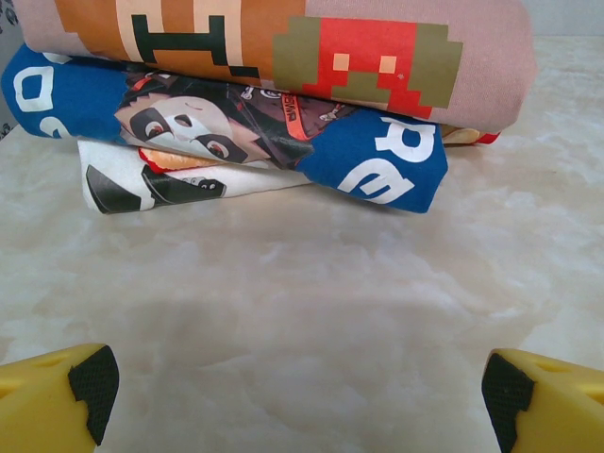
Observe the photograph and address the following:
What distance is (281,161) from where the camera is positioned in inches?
7.18

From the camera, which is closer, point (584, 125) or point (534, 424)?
point (534, 424)

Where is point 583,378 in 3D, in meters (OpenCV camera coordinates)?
(0.057, 0.030, 0.073)

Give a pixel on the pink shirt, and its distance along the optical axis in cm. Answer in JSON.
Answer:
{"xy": [396, 57], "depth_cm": 16.3}

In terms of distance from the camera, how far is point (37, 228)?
22.3 cm

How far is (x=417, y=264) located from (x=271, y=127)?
0.103 metres

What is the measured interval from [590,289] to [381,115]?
0.134m

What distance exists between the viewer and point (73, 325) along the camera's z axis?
0.179 metres

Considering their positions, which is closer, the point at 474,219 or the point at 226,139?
the point at 226,139

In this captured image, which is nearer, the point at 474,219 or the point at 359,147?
the point at 359,147

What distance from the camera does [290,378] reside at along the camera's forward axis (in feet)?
0.519

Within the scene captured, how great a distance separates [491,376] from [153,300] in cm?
15.4

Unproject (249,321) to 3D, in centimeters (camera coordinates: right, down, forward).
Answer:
(-2.2, 4.4, 17.7)

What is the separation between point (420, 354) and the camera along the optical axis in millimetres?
163

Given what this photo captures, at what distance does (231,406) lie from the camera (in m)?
0.152

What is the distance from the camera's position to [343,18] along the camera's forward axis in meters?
0.160

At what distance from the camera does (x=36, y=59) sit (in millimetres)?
198

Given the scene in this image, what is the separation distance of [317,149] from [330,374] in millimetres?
101
